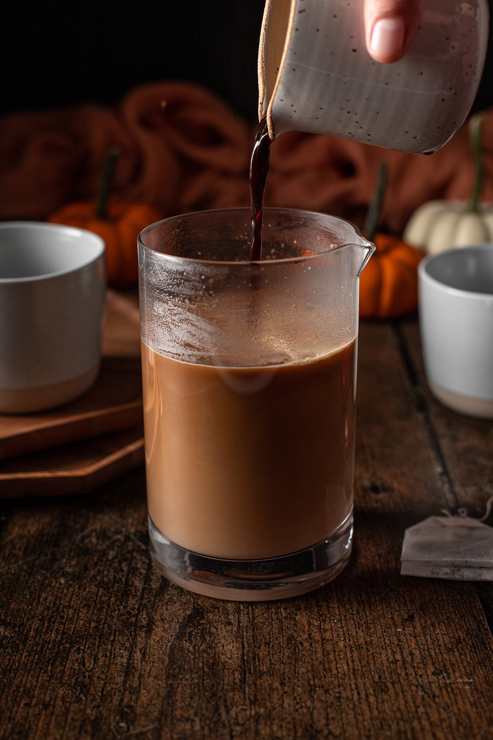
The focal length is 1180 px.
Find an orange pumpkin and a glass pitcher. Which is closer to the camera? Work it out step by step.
Orange pumpkin: at (387, 268), depth ≈ 81.6 cm
Glass pitcher: at (250, 398), depth ≈ 46.5 cm
Comparison: 46.5 < 81.6
Closer: glass pitcher
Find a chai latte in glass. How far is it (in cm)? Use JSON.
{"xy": [249, 453], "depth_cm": 47.2}
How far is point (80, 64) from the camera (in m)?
0.992
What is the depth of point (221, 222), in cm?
51.4
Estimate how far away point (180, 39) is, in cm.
98.8
